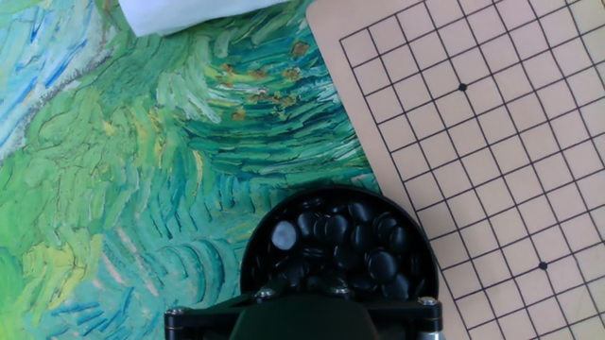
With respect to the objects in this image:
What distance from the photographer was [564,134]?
311 millimetres

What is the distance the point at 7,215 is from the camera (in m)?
0.353

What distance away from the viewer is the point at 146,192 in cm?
34.1

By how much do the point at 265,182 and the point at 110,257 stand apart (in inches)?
5.53

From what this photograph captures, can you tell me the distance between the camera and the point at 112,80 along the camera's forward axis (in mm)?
345

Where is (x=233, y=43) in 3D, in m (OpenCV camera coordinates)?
(-0.057, -0.104, 0.336)

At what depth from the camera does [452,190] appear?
0.318 m

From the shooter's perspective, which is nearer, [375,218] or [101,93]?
[375,218]

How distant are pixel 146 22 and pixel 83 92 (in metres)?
0.091

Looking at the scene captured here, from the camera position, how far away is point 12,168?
353mm

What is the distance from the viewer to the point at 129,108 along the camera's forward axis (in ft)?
1.127

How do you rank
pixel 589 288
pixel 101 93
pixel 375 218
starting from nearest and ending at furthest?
1. pixel 375 218
2. pixel 589 288
3. pixel 101 93

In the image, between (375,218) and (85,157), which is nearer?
(375,218)

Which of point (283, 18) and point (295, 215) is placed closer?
point (295, 215)

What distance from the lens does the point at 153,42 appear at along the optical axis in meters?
0.342

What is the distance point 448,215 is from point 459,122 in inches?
2.76

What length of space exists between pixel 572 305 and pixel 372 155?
180mm

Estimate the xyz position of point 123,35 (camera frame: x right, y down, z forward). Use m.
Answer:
(-0.147, -0.113, 0.345)

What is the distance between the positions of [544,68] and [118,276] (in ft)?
1.191

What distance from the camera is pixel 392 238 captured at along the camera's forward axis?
11.17 inches

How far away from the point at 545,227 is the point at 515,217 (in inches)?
0.87

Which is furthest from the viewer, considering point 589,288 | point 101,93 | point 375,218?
point 101,93

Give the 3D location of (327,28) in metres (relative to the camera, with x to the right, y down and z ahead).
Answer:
(0.016, -0.113, 0.329)
